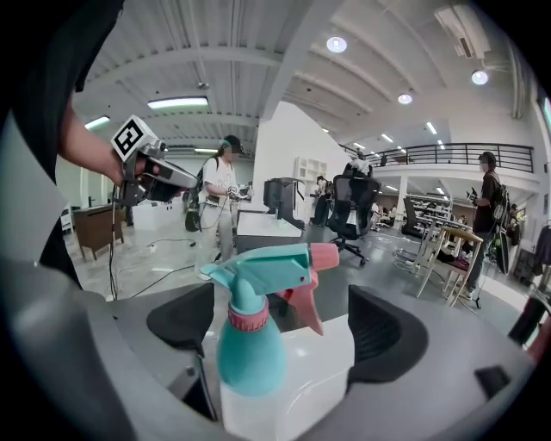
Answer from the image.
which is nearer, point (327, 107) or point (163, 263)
point (163, 263)

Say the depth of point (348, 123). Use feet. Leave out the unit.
20.4

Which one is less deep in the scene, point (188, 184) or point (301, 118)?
point (188, 184)

